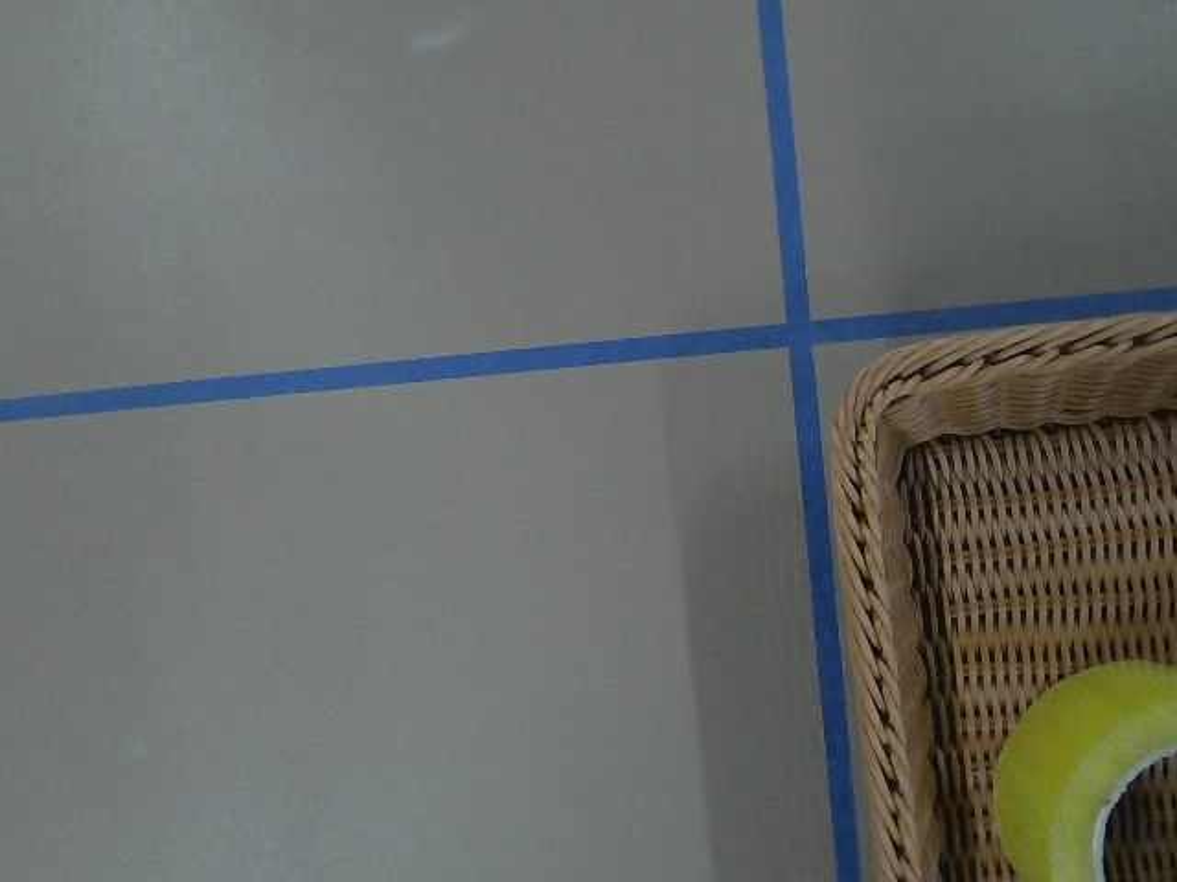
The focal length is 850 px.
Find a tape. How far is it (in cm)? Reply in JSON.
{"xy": [1100, 724], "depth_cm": 30.5}
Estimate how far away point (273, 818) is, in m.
0.38
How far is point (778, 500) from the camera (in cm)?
36.5
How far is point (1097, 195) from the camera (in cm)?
35.6
